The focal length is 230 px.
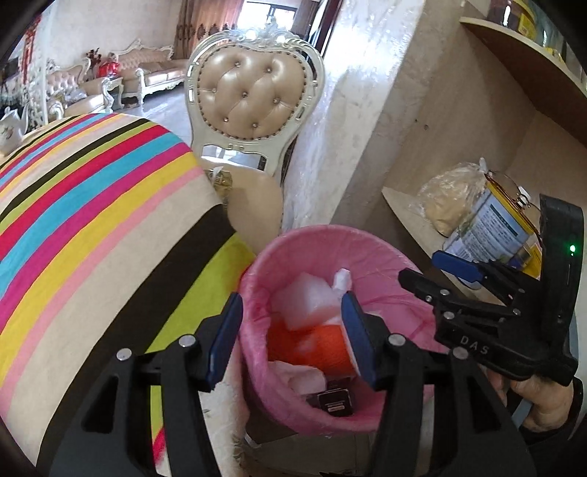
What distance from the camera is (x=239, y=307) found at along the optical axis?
11.1cm

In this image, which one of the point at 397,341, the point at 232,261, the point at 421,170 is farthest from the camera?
the point at 421,170

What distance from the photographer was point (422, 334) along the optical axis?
24.1 centimetres

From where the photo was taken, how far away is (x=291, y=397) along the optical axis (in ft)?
0.432

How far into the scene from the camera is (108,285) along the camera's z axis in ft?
0.523

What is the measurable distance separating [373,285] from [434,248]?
111 millimetres

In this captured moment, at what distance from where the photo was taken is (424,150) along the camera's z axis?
0.321 m

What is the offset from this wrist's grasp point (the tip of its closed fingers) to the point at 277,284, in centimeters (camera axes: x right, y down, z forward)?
(-1.9, 2.1, 15.6)

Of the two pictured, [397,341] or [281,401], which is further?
[281,401]

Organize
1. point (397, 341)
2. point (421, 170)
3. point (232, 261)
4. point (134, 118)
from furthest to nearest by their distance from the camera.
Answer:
point (134, 118) → point (421, 170) → point (232, 261) → point (397, 341)

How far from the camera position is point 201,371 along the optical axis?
0.211ft

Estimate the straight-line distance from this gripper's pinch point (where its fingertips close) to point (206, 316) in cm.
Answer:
9.1

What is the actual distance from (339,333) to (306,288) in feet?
0.259

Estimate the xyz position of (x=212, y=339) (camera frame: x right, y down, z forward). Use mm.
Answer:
(-32, 39, 80)

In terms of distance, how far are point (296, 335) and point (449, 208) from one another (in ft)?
0.996

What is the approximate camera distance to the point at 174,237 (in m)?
0.221

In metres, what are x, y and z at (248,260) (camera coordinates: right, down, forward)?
(-0.051, 0.022, 0.262)

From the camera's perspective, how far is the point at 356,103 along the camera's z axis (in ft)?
1.372

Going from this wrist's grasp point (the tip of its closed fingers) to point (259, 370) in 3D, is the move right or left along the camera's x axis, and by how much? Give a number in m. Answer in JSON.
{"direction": "left", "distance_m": 0.023}

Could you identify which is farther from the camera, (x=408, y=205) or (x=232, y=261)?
(x=408, y=205)

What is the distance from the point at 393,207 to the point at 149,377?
0.383 m

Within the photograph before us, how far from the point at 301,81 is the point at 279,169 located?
376mm

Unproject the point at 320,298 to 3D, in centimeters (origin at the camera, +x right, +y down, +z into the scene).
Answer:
(3.8, 7.9, 30.5)

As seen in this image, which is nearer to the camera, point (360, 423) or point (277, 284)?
point (360, 423)

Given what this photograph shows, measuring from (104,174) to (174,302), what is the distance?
0.885 ft

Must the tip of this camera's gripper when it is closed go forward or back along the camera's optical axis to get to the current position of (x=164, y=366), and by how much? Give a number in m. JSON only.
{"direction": "back", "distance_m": 0.071}

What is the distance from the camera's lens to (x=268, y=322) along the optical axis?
175 millimetres
